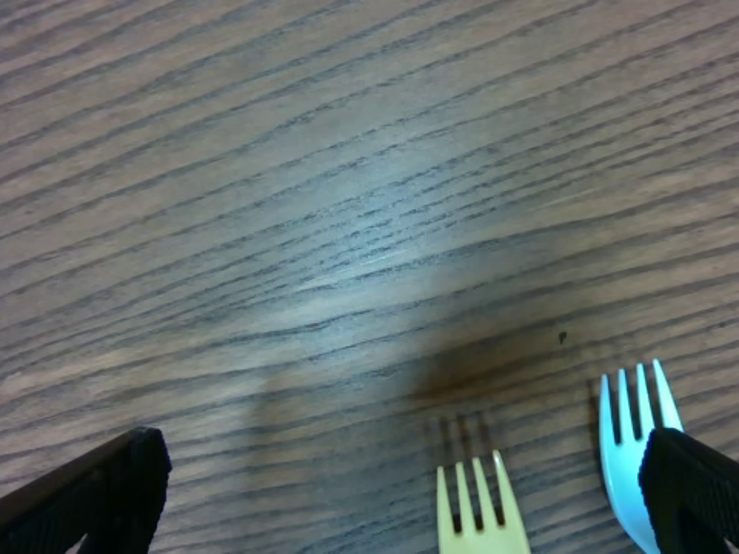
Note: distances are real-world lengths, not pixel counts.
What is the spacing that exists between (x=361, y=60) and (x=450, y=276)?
0.237 ft

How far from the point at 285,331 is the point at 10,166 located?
10.3 cm

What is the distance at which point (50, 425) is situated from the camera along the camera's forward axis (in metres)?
0.16

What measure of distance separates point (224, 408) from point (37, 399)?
0.06 metres

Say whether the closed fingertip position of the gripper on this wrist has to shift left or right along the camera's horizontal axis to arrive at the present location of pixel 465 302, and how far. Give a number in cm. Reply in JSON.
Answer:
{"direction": "right", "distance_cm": 2.4}

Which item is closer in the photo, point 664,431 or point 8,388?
point 664,431

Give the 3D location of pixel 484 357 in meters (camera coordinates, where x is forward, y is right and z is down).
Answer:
(0.146, 0.034, 0.024)

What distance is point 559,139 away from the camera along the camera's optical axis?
0.484 ft

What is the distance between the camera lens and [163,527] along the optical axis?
152 mm

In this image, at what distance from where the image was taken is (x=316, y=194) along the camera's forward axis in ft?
0.50

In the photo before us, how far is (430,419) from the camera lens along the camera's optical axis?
14.7 cm

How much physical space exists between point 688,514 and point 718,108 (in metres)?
0.12

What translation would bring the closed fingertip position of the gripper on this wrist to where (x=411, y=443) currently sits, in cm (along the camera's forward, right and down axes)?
(5.2, 0.7, 1.5)

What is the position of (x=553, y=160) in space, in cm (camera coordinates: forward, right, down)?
(14.7, 5.6, -3.5)

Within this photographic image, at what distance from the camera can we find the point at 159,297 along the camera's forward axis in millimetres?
156

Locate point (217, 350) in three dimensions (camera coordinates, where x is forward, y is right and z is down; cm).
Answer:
(15.3, -4.5, 2.2)

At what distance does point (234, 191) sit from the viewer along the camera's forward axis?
156 mm

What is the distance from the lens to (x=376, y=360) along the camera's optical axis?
0.489 ft

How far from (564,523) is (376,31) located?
15.8cm

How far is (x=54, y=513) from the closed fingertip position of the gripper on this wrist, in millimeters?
54

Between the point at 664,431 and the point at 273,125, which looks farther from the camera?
the point at 273,125

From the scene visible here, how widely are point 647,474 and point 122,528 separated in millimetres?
94

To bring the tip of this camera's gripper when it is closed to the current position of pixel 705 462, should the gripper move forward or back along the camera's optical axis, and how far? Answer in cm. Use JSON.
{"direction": "back", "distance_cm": 2.1}

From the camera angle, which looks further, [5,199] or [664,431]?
[5,199]

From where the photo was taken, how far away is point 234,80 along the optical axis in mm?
158
